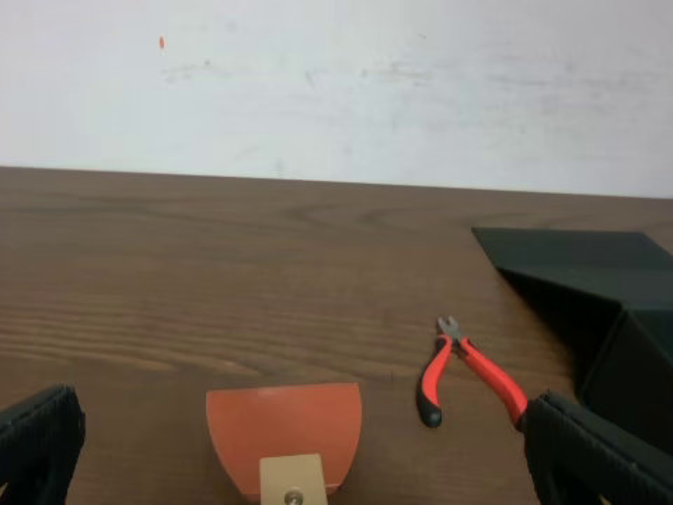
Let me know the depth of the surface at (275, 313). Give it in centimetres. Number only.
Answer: 37.8
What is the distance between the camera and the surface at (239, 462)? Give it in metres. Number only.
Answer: 0.246
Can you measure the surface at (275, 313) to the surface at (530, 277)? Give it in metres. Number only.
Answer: 0.224
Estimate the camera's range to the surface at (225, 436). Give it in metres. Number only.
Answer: 0.258
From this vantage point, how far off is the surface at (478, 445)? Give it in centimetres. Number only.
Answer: 28.4
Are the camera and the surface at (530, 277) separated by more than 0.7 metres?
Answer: No
